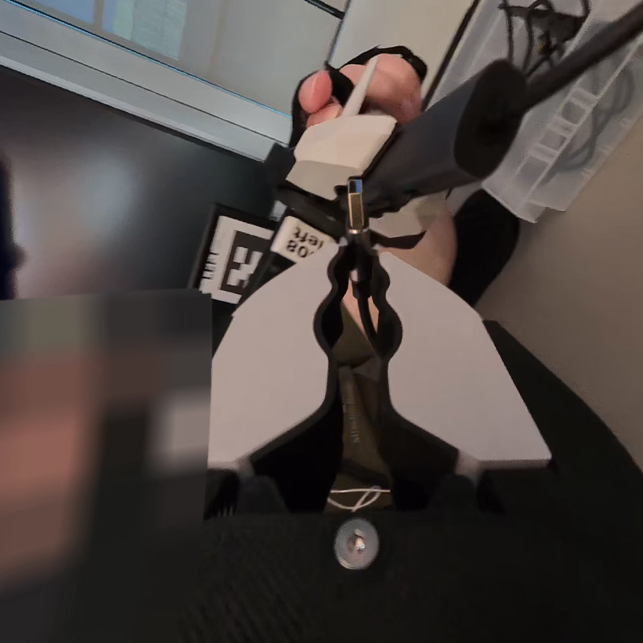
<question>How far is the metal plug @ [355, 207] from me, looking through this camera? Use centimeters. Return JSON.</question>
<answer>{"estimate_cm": 12.7}</answer>
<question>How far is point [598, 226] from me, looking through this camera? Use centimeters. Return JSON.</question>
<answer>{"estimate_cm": 30.0}</answer>
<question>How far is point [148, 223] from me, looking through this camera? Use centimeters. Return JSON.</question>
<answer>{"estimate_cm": 153.6}</answer>
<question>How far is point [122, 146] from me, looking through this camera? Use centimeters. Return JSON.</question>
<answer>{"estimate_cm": 133.8}</answer>
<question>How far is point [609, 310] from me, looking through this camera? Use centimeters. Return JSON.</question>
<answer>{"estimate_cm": 28.0}</answer>
